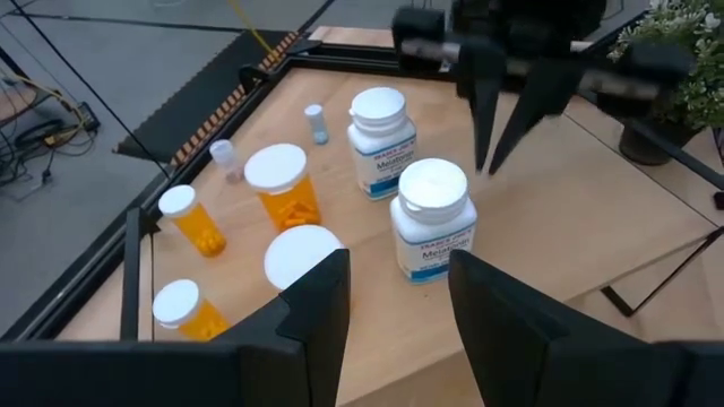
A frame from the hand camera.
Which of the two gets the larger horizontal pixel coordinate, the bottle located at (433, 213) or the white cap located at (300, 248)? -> the bottle
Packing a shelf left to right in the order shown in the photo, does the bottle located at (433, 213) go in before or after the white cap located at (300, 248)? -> after
